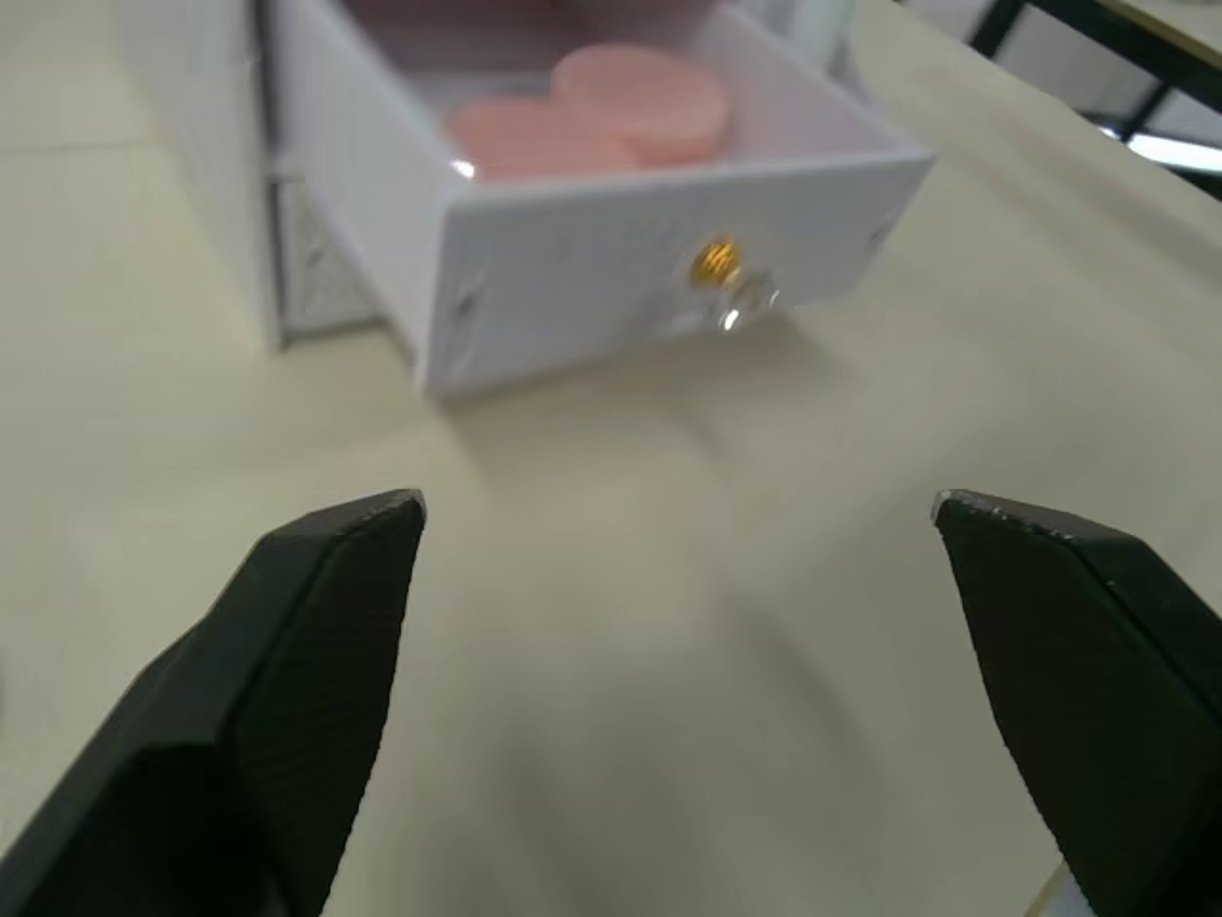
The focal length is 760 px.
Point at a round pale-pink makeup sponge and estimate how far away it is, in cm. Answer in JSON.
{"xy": [655, 100], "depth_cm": 23.1}
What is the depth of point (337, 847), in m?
0.070
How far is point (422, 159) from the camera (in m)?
0.150
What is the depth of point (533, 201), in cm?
14.1
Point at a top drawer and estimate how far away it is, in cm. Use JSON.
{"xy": [506, 281], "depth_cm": 15.2}
